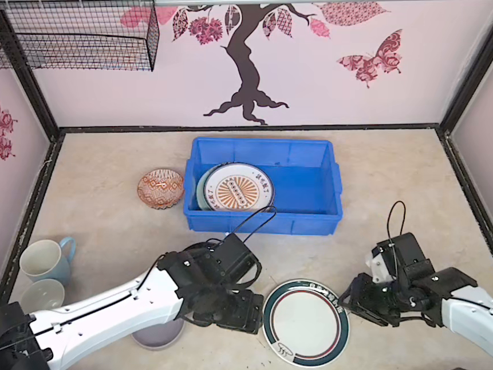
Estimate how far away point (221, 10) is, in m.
0.994
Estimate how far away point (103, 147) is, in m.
1.203
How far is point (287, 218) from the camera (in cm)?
95.2
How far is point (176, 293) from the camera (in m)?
0.543
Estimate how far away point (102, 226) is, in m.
1.034
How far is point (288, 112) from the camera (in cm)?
124.1
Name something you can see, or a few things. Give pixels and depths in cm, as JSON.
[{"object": "black wire basket", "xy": [14, 35], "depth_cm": 99.3}]
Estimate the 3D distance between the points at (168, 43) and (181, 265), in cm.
66.7
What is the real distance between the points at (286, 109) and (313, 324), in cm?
62.3
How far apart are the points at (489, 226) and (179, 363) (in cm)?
84.7
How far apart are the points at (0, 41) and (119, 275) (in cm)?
62.5
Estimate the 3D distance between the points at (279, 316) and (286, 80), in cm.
63.2
